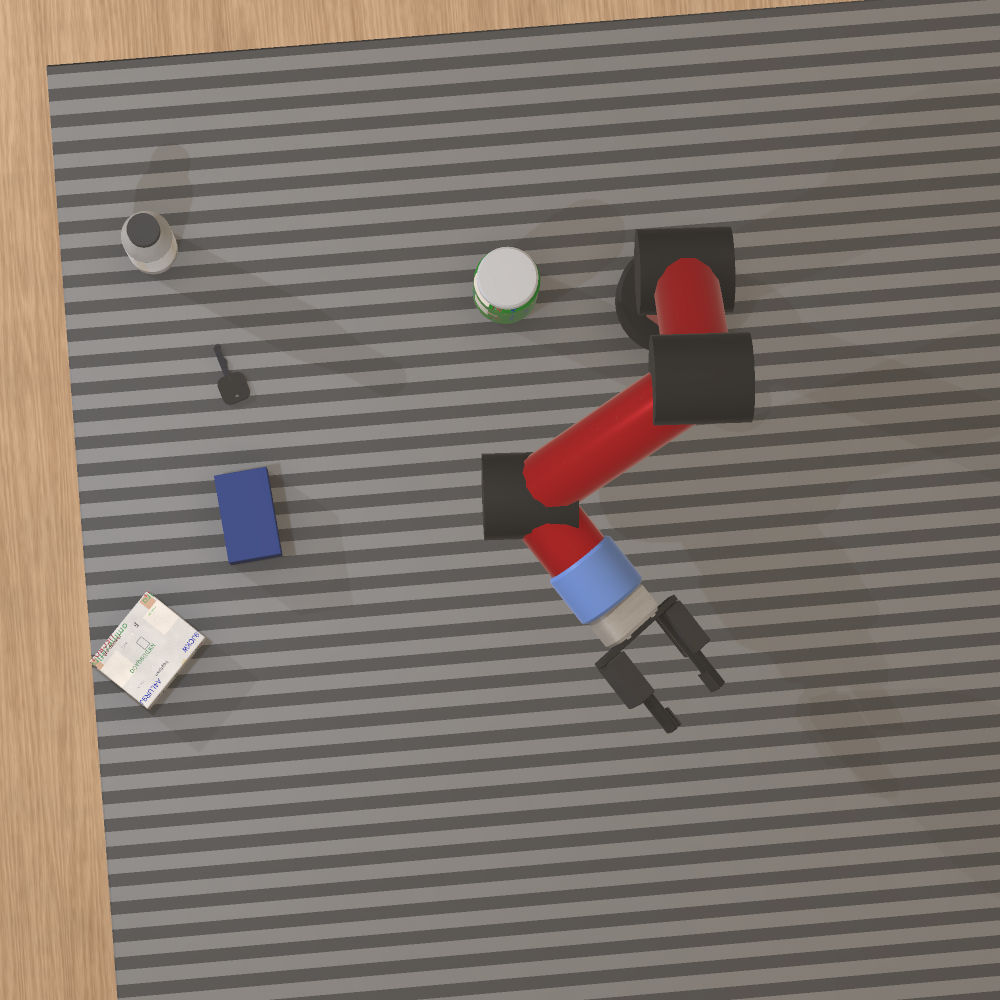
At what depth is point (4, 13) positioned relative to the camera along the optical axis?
3824 millimetres

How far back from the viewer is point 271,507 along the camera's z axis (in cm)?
306.4

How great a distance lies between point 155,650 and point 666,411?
0.581 metres

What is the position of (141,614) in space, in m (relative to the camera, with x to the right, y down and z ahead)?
(-0.333, 0.106, 3.061)

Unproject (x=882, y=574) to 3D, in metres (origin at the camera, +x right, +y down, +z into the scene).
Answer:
(0.361, 0.070, 3.110)

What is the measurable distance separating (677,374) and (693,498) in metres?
0.364

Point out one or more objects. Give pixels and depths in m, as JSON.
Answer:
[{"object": "key", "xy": [230, 382], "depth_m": 3.107}, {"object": "jar", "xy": [506, 285], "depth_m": 3.026}]

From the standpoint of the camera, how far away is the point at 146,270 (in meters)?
3.096

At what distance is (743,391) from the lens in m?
2.768

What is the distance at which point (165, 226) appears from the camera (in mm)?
3031

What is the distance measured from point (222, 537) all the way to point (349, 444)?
14.8cm

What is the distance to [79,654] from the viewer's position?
12.345ft

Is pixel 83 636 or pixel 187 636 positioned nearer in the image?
pixel 187 636

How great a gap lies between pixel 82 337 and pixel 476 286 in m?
0.380

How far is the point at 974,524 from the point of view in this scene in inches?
122.67

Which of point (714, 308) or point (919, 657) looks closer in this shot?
point (714, 308)

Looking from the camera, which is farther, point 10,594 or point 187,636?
point 10,594

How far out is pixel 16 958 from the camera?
3732 mm
